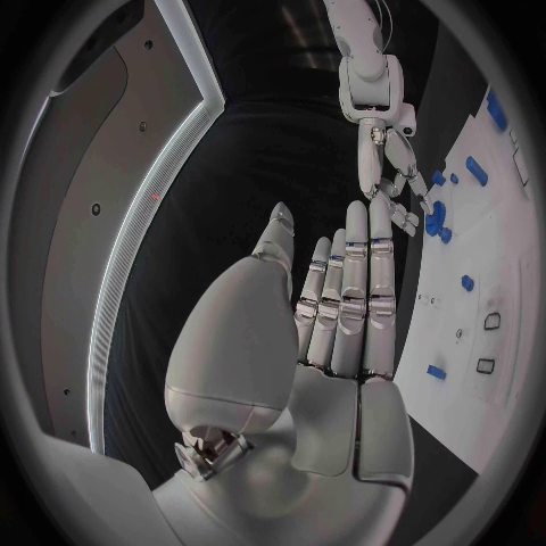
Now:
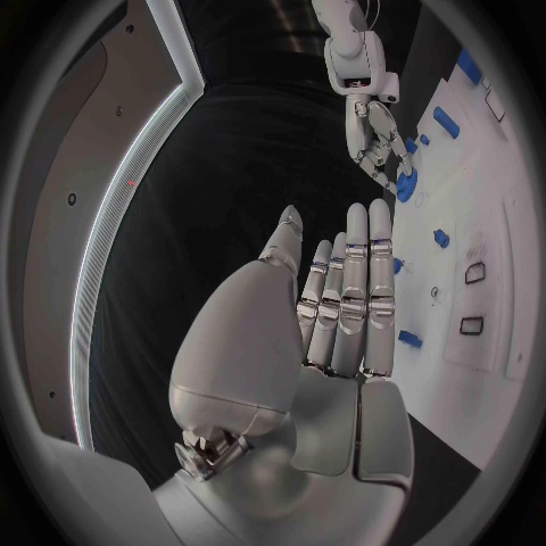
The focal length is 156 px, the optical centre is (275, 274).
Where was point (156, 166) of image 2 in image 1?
[179, 181]
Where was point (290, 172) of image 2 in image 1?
[314, 193]
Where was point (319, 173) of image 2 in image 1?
[342, 195]
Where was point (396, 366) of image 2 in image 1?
[423, 397]
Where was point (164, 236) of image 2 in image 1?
[188, 251]
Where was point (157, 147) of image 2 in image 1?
[179, 162]
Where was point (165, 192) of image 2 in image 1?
[189, 208]
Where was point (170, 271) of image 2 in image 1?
[194, 287]
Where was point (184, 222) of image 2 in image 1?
[209, 239]
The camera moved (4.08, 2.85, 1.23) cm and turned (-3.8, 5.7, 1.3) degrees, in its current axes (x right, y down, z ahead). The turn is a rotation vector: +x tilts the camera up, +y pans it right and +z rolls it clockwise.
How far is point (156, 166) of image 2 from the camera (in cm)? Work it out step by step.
In image 1: (179, 181)
Lens distortion: too large to triangulate
Depth ~ 83.4 cm
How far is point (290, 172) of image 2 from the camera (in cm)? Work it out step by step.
In image 1: (314, 193)
Lens distortion: too large to triangulate
Depth ~ 68.5 cm
